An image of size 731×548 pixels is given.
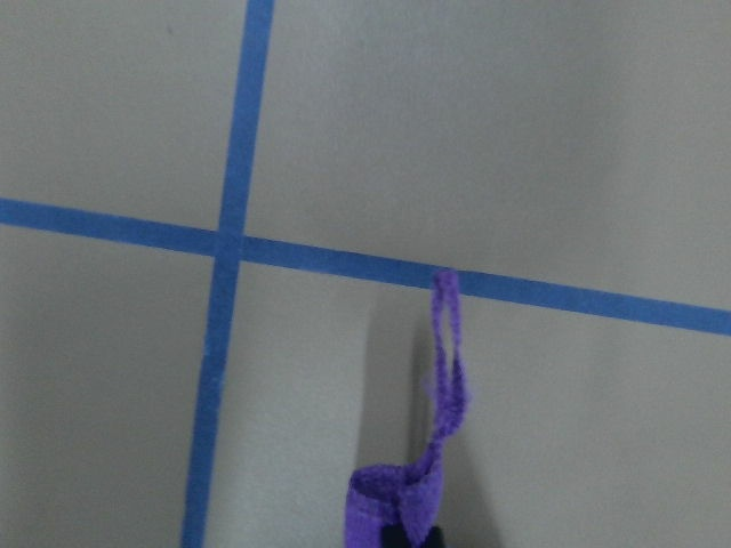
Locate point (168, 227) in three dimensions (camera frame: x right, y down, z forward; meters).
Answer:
(-0.077, -0.017, 0.205)

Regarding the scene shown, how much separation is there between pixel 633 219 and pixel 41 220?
9.07 inches

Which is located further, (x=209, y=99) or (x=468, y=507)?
(x=468, y=507)

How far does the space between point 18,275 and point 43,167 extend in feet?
0.143

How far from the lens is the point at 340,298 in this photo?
0.687 ft

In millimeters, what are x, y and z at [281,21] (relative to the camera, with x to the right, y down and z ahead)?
(-32, -94, 197)

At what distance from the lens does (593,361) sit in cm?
21.5

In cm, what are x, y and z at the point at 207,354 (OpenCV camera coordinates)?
(-6.4, 3.3, 21.1)

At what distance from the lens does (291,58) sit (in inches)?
7.81

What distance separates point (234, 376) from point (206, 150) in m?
0.089

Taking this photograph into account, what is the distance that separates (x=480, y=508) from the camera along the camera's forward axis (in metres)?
0.221

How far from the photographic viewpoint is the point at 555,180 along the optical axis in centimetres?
20.6

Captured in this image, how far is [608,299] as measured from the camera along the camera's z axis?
212 millimetres

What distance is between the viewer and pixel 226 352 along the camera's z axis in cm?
21.1

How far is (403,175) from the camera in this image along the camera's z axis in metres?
0.204

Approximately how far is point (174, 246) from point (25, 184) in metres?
0.060

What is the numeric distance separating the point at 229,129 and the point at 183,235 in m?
0.045

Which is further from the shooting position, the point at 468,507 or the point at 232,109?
the point at 468,507

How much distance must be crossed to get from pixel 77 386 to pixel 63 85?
0.383ft

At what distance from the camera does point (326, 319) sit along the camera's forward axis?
0.210 meters
